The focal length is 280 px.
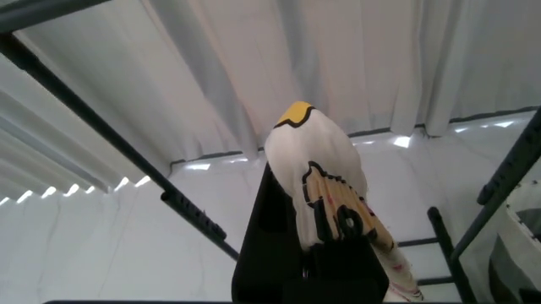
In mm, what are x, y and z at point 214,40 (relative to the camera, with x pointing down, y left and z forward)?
(-453, 219, 1092)

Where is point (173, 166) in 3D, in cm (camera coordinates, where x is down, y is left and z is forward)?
(7.7, 57.8, 166.4)

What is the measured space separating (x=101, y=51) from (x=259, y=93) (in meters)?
0.680

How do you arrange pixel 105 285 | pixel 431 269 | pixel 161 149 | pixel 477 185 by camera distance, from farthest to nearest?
pixel 161 149 > pixel 105 285 > pixel 477 185 > pixel 431 269

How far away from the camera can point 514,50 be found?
1.055 metres

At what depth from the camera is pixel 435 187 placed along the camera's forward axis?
118.9cm

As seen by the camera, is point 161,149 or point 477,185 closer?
point 477,185

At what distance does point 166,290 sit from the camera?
4.034 feet

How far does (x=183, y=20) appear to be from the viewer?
1013 millimetres

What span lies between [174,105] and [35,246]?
3.969 feet

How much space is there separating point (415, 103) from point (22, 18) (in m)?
1.286

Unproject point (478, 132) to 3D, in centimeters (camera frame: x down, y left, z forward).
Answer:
(-10.4, -98.8, 128.1)

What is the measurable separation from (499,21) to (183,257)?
62.81 inches

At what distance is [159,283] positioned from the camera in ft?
4.123

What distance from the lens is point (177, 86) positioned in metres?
1.242

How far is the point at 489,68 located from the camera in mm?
1118

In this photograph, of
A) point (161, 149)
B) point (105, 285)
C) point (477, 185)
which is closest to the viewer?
point (477, 185)

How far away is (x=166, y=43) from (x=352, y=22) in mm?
711

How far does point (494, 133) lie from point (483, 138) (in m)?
0.065

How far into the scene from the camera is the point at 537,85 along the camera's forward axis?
1.174m

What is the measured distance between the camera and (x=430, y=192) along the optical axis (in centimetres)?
117.9

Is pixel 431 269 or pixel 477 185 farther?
pixel 477 185

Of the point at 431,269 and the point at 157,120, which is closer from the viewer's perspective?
the point at 431,269
